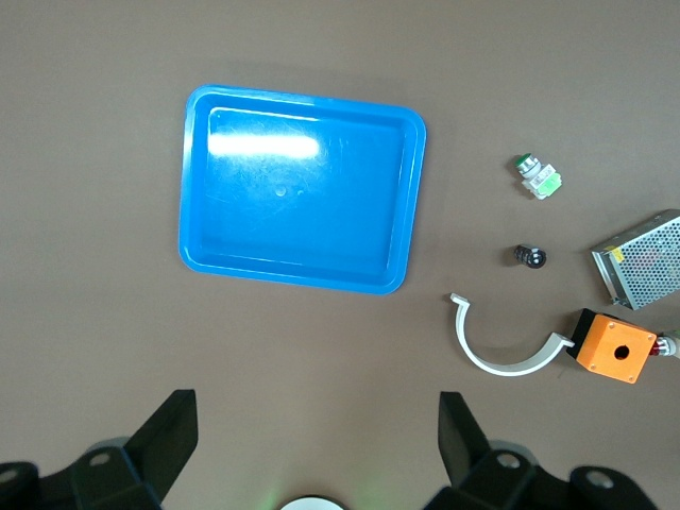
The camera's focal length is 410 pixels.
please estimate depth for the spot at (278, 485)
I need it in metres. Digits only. 0.693
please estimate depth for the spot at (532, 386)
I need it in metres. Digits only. 0.652
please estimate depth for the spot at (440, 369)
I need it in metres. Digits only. 0.650
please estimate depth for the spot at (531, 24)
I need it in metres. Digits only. 0.556
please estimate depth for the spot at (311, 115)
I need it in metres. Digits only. 0.578
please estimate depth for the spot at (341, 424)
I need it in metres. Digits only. 0.670
